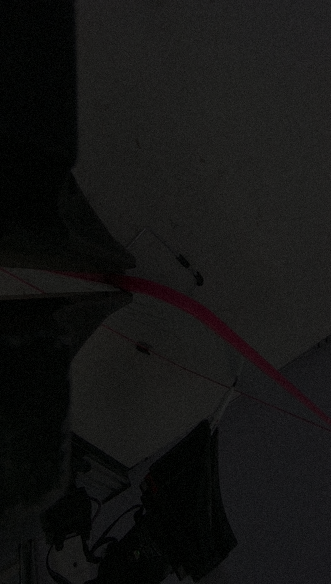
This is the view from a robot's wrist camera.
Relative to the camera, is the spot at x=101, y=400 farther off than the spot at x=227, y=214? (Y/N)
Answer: Y
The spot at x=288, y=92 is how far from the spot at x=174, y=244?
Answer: They're about 24.9 cm apart.
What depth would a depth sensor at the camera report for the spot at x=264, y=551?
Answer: Depth: 65.0 cm.
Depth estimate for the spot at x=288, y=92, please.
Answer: I'd estimate 38.8 cm.
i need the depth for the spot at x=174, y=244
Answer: Looks like 44.8 cm.
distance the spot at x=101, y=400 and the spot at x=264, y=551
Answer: That's roughly 50.2 cm.
